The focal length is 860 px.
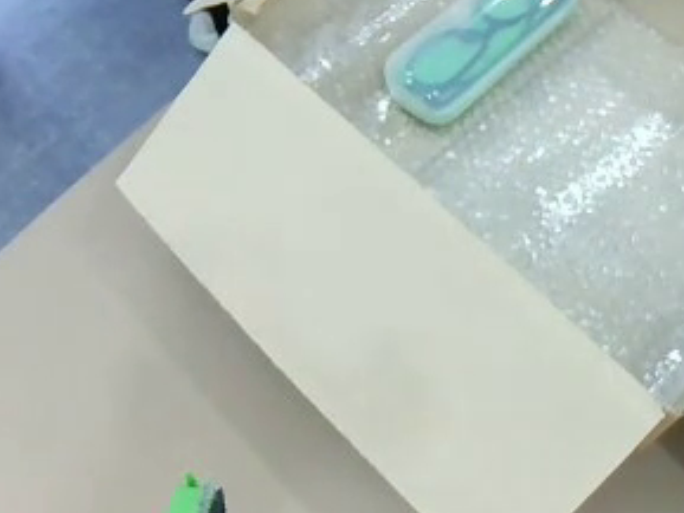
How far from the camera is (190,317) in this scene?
0.562m

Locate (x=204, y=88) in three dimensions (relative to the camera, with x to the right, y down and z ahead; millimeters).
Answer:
(-87, -104, 526)

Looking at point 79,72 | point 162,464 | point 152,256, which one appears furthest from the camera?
point 79,72

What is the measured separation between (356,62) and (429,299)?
0.715ft

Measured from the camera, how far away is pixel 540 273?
530mm

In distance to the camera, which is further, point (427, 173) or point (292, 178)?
point (427, 173)

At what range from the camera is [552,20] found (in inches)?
22.80

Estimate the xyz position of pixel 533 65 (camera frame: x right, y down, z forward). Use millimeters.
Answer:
(134, -137, 588)

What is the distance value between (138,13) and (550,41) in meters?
1.425

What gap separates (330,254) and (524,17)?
23.5cm

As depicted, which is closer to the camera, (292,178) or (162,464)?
(292,178)

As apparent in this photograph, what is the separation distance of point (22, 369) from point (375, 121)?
0.971 ft

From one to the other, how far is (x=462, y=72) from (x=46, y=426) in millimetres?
367

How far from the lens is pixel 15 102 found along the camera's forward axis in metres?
1.777

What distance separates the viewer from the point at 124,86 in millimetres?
1752

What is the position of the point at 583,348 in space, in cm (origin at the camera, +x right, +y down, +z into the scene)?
(12.0, 4.6, 41.4)

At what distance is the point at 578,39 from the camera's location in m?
0.593

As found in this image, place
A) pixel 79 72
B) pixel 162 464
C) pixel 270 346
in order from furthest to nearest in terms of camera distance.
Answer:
pixel 79 72 > pixel 162 464 > pixel 270 346

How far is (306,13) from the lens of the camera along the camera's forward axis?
570mm

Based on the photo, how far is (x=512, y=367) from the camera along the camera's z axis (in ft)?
1.406

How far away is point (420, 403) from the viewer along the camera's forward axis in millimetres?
449

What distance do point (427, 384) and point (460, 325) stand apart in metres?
0.036
